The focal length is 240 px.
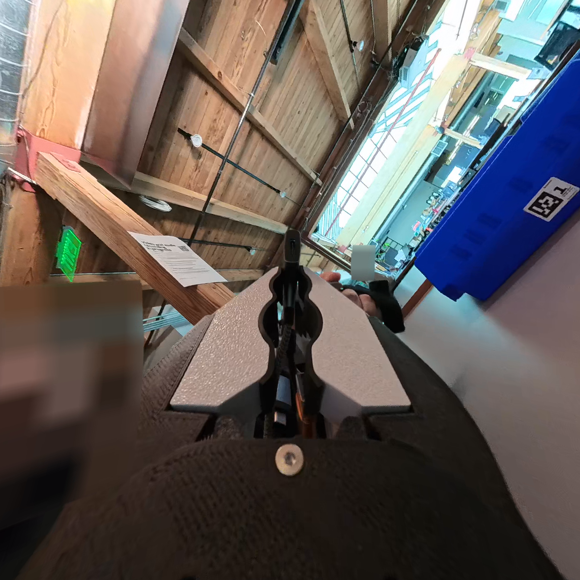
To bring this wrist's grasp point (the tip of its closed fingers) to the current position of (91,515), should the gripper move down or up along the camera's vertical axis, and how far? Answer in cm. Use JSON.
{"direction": "down", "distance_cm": 5.6}

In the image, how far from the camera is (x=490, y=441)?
17.0 centimetres

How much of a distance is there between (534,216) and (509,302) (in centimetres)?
11.0

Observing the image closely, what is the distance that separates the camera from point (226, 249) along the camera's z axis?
4.51 metres

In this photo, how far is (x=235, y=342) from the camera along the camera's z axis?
0.08 meters

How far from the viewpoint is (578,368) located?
148 mm

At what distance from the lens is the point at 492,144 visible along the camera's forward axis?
3394 mm

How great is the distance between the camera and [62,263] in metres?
2.01

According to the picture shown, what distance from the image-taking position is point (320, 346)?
0.08 meters

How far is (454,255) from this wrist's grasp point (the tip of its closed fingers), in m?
0.28

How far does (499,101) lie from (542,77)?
1.08m

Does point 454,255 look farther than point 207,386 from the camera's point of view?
Yes

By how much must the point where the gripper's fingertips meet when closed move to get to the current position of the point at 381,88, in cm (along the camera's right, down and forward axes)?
(180.6, -398.4, 467.3)

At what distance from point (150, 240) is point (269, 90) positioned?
3136 millimetres

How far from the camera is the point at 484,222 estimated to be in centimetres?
30.5

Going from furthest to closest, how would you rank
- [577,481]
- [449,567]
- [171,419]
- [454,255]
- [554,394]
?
[454,255] → [554,394] → [577,481] → [171,419] → [449,567]

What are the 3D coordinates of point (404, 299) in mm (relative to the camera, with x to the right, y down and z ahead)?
(437, 35, 930)

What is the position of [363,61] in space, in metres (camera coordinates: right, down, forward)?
(1.348, -4.167, 4.443)

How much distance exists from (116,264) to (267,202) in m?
2.77

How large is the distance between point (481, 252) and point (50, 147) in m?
2.22

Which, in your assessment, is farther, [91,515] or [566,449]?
[566,449]

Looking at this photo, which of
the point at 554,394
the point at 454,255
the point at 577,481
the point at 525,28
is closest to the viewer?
the point at 577,481

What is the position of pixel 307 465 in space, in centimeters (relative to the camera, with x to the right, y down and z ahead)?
(0.4, 3.6, 4.9)

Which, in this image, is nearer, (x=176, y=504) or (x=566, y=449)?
(x=176, y=504)

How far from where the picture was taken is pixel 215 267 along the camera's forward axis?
4592 mm

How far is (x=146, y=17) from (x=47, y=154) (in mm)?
954

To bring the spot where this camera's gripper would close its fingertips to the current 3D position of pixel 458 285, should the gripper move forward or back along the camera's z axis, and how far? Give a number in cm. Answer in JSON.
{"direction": "forward", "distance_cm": 17.9}
